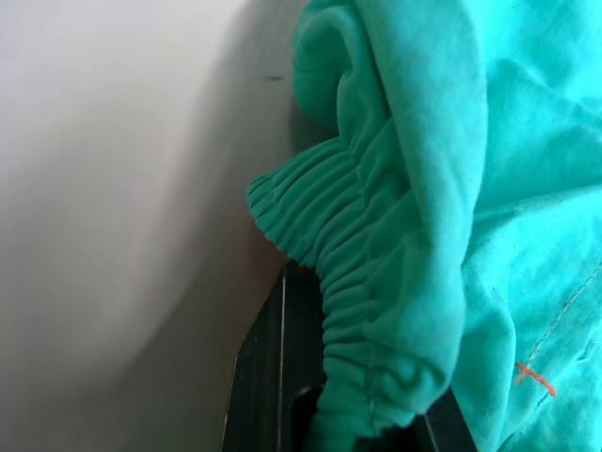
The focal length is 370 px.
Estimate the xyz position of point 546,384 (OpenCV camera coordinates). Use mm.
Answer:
(68, 45, 101)

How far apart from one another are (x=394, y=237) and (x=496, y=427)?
0.058 metres

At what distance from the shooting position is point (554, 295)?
4.04 inches

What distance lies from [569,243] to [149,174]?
0.113 meters

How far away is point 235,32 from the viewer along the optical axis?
3.90 inches

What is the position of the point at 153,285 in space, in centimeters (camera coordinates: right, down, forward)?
(-3.4, 1.5, 8.4)

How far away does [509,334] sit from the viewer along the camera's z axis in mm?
86

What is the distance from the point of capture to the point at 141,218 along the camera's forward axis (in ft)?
0.277

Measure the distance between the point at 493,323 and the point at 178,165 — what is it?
0.084m

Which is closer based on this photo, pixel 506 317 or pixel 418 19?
pixel 418 19

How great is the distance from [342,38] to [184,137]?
4.4 cm

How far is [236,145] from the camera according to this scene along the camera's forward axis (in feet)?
0.315

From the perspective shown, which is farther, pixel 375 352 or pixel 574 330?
pixel 574 330

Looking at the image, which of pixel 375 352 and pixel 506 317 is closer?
pixel 375 352

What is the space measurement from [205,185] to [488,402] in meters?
0.084

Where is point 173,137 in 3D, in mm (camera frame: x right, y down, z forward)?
(-31, -21, 89)

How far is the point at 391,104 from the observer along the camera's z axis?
62 mm

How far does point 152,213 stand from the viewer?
8.6 centimetres

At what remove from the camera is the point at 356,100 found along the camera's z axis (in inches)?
2.70

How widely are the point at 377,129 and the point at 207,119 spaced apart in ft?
0.155

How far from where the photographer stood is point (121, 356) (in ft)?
0.265
